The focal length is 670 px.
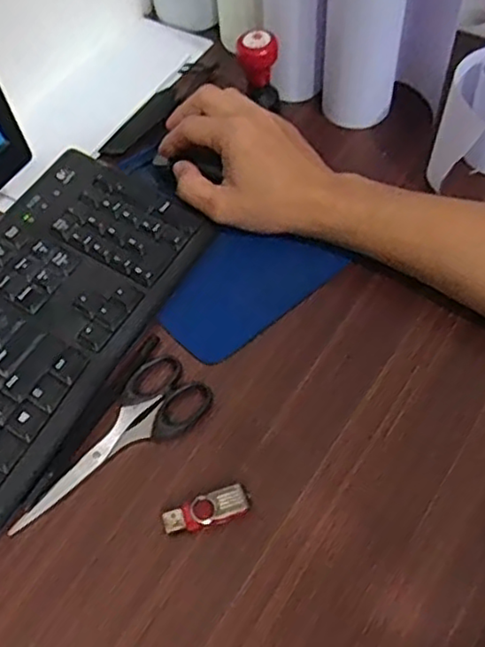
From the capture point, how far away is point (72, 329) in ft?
1.532

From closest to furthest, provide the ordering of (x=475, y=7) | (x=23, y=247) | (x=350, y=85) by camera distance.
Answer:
(x=23, y=247) → (x=350, y=85) → (x=475, y=7)

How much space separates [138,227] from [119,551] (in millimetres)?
242

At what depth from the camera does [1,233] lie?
0.505 metres

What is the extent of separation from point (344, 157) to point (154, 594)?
395 mm

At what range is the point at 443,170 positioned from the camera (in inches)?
21.20

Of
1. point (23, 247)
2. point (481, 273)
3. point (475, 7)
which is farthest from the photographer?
point (475, 7)

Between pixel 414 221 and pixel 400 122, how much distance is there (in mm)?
199

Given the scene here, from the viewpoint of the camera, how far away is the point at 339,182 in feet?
1.637

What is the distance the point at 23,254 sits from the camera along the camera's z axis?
49.8cm

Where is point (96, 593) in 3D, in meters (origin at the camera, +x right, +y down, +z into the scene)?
(-0.087, 0.161, 0.386)

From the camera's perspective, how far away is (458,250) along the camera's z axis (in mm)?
456

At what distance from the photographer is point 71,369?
0.451 metres

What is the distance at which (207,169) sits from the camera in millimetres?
535

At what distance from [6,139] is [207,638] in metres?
0.350

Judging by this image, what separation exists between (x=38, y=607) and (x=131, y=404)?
0.454 feet

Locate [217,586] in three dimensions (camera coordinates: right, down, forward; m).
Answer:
(-0.015, 0.155, 0.385)

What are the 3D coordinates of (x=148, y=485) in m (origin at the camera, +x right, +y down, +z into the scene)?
(-0.060, 0.104, 0.419)

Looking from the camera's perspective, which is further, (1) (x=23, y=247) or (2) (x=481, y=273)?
(1) (x=23, y=247)

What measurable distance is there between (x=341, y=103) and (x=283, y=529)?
0.398 meters

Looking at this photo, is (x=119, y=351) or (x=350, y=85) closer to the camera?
(x=119, y=351)

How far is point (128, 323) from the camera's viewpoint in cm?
47.2

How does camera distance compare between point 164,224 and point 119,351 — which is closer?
point 119,351
